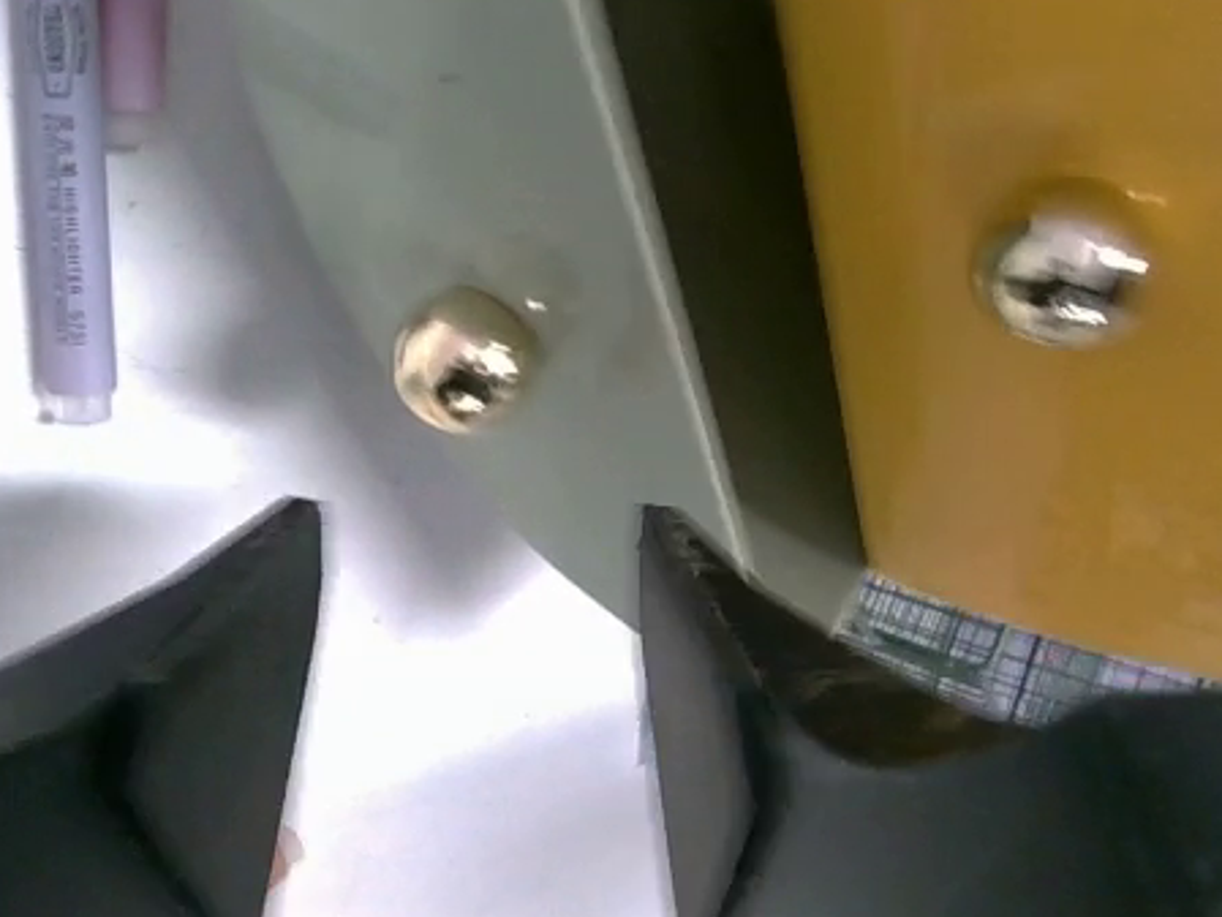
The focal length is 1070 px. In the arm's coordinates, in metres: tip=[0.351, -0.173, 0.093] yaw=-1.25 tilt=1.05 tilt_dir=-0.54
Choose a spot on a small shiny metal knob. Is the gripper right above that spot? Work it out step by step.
Small shiny metal knob: at (466, 352)
Where the gripper would land: (137, 421)
Error right in the picture ≈ 0.019 m
Error up in the picture ≈ 0.018 m
Picture right, in the arm's axes = (cos(yaw), sin(yaw)) = (cos(-1.25), sin(-1.25)) = (0.315, -0.949)
Picture up, in the arm's axes = (-sin(yaw), cos(yaw)) = (0.949, 0.315)
Move = error right * picture right + error up * picture up = 0.019 * (0.315, -0.949) + 0.018 * (0.949, 0.315) = (0.023, -0.012) m
New position = tip + move = (0.351, -0.173) + (0.023, -0.012) = (0.374, -0.185) m
Distance to move = sqrt(0.023^2 + (-0.012)^2) = 0.026 m
Lined up (within 0.02 m)? 0.026 >= 0.02, so no
